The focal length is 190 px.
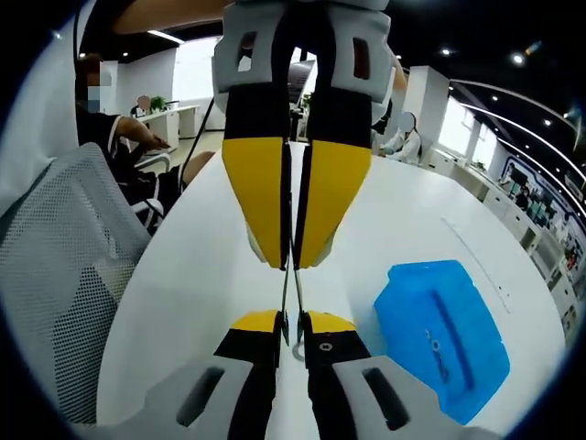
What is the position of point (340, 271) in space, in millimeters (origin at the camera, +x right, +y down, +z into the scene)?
(51, 55, 213)

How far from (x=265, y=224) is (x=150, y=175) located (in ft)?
2.711

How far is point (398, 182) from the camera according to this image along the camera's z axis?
19.74 inches

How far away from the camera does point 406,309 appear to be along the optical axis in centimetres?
12.5

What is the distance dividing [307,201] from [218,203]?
0.861 feet

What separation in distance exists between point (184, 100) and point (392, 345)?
5.187m

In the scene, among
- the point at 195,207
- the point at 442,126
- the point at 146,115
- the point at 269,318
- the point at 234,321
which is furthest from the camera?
the point at 442,126

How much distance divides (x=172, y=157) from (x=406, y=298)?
10.880ft

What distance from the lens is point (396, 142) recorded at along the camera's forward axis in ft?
6.185

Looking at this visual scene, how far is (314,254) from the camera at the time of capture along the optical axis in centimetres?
6.8

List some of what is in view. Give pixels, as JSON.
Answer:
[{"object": "tweezers", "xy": [298, 295]}]

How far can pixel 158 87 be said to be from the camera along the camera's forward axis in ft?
9.441

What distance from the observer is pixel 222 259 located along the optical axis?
20.2 cm

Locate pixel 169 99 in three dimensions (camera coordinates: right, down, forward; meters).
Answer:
(-3.025, -3.004, 3.207)

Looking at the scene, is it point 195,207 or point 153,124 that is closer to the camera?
point 195,207

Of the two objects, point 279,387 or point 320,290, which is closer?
point 279,387

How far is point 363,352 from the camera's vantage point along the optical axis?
61 mm

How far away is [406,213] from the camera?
35.5cm
